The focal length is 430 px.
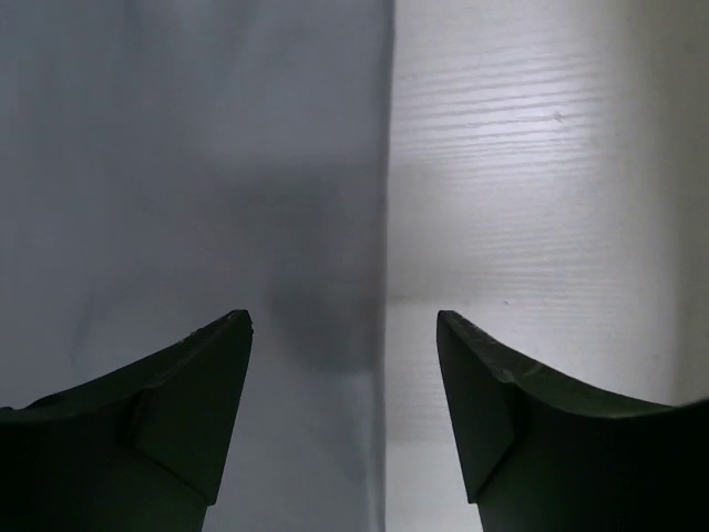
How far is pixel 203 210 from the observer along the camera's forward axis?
0.19 m

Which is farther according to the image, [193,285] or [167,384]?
[193,285]

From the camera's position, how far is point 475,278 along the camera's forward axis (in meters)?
0.18

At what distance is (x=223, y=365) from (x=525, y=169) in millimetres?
130

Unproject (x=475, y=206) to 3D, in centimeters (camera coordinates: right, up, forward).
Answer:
(4.7, 2.6, 17.2)

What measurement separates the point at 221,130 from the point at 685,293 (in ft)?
0.65

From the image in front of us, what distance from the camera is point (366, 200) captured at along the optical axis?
0.18 m

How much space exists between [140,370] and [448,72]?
144mm

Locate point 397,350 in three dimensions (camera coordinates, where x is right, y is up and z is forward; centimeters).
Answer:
(1.7, -3.4, 19.0)

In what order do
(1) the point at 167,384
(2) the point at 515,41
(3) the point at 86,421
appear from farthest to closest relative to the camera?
(2) the point at 515,41, (1) the point at 167,384, (3) the point at 86,421

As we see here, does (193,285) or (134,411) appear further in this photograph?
(193,285)

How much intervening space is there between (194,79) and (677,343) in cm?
22.3

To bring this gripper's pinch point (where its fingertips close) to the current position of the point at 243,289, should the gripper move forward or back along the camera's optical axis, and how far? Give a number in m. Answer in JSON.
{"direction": "forward", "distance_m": 0.041}

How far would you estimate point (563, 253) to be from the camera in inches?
6.76

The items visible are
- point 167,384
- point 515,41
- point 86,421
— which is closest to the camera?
point 86,421

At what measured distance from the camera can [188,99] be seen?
17.7 cm

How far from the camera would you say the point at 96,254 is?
194 millimetres

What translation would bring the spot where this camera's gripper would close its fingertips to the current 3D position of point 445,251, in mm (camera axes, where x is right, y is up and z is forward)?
(42, 25, 28)

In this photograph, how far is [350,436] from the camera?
0.652 ft

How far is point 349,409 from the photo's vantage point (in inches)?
7.69

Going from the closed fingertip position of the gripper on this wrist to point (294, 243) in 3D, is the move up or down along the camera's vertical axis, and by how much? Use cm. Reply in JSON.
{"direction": "up", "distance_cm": 2.8}

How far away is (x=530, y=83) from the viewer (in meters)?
0.16

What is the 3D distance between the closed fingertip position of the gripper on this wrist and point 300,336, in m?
0.05

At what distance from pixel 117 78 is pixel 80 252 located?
0.08 m

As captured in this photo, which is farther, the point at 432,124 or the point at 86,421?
the point at 432,124

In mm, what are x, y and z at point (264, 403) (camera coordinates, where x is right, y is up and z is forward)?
(-44, -61, 202)

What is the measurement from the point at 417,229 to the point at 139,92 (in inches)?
5.08
